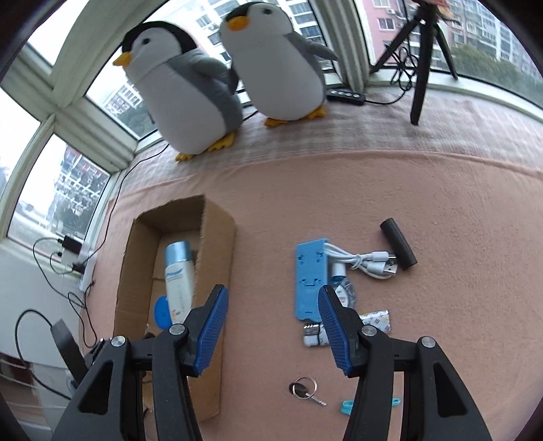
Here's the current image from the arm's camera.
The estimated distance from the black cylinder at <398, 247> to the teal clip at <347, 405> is 15.5 cm.
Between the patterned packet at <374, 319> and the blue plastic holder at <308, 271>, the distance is 7.8 cm.
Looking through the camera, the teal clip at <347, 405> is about 13.4 cm away.
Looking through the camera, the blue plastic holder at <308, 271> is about 19.6 cm away.
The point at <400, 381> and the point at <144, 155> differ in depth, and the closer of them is the point at <400, 381>.
